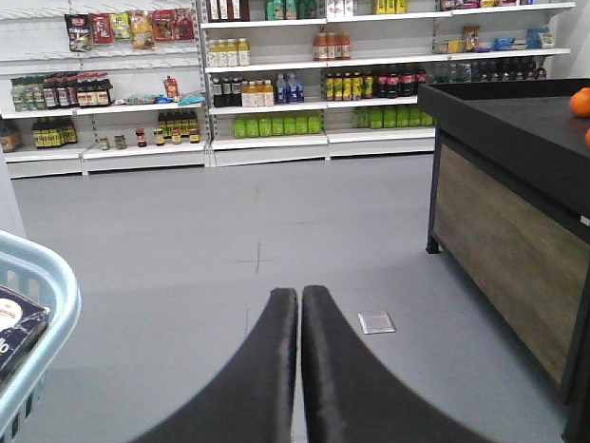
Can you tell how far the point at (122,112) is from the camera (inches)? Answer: 144.7 inches
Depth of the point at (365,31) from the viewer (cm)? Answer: 359.6 centimeters
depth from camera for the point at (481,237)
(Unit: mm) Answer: 1600 millimeters
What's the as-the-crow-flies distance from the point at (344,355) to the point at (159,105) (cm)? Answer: 360.4 centimeters
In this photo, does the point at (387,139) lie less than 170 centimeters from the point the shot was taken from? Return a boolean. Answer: False
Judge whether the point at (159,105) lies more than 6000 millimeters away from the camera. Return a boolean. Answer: False
